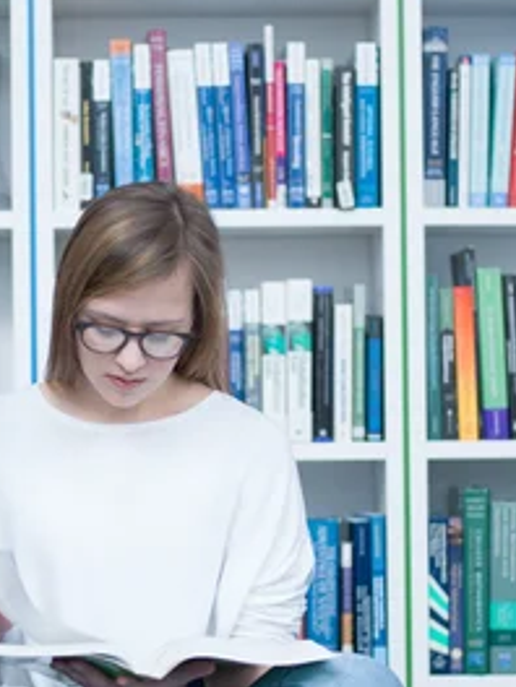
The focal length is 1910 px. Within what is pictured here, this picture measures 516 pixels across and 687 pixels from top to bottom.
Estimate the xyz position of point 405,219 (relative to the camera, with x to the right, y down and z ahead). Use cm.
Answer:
(24, -20, 312)

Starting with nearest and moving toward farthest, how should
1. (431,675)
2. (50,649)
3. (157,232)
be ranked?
(50,649) < (157,232) < (431,675)

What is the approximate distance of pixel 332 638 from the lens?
309cm

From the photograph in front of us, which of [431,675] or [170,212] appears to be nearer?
[170,212]

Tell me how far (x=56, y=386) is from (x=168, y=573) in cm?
28

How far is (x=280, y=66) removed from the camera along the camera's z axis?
312 centimetres

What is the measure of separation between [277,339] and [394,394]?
21 cm

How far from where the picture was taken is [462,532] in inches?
123

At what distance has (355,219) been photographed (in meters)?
3.10

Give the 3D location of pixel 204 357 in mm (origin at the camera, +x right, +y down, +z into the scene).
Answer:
(-62, 17, 2227)

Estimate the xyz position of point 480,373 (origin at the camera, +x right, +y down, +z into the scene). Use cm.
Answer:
(36, 5, 316)

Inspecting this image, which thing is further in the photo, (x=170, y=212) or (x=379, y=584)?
(x=379, y=584)

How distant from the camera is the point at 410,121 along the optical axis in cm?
313

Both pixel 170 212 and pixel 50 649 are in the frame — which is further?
pixel 170 212

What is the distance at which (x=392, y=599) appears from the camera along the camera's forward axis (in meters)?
3.11

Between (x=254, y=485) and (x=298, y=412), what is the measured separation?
3.15ft

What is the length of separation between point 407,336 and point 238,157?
1.31ft

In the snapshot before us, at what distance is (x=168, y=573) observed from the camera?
2.09m

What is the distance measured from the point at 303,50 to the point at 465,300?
48 centimetres

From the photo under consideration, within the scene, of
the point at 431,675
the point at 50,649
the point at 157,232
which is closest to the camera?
the point at 50,649

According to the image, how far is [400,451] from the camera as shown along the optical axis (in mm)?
3103

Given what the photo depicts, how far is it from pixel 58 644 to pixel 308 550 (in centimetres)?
34

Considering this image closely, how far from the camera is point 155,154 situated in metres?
3.11
